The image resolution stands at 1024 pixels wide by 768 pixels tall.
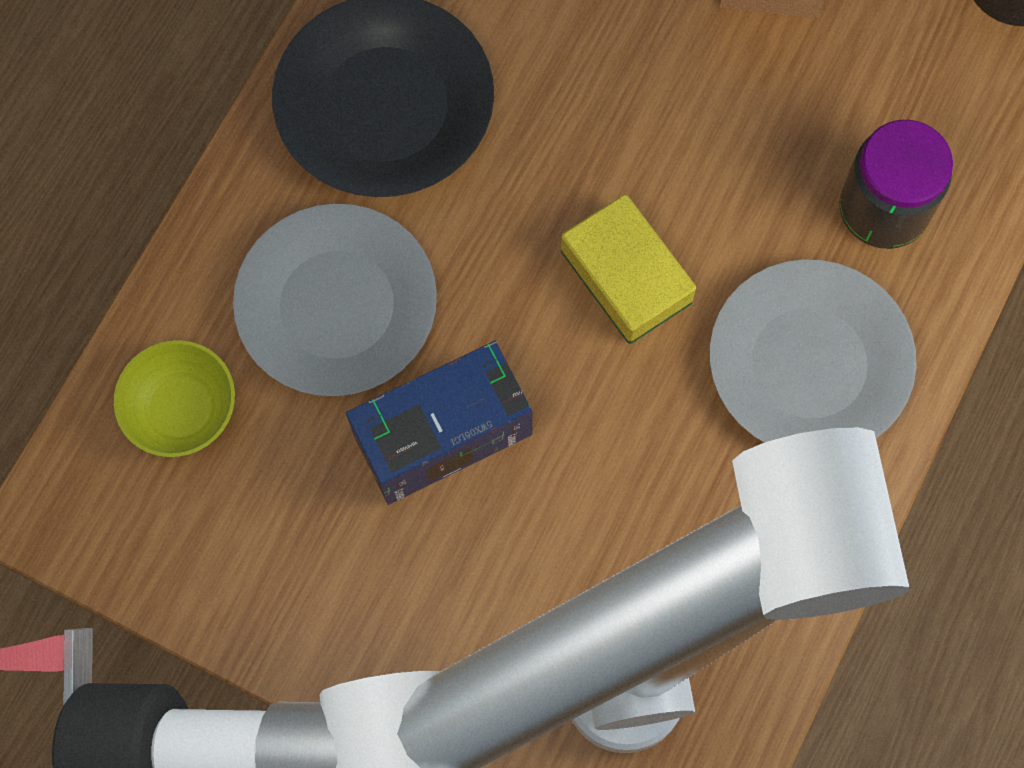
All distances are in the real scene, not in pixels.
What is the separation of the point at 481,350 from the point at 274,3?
1112 mm

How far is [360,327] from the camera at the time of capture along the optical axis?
5.024 feet

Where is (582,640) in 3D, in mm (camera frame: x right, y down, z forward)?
(35, 129, 915)

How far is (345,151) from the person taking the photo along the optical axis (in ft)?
5.173

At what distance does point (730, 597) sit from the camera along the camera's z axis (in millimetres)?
884

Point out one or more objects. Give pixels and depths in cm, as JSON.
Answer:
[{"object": "plate", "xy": [334, 299], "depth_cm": 153.9}, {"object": "box", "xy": [441, 422], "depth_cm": 143.3}]

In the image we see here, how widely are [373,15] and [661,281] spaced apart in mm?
356

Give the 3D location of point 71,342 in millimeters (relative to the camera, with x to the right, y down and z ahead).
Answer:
(-551, -52, 2279)

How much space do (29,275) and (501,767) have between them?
3.769 feet

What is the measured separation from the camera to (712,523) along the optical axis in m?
0.901

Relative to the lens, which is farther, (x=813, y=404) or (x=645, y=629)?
(x=813, y=404)

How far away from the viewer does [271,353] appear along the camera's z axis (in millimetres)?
1515

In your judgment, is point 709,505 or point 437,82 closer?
point 709,505

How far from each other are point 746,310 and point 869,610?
76.6 centimetres

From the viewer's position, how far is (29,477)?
1501 mm

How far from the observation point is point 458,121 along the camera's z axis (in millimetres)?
1578

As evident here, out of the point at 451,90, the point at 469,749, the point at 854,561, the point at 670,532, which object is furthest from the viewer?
the point at 451,90

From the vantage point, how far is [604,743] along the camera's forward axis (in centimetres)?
140.3
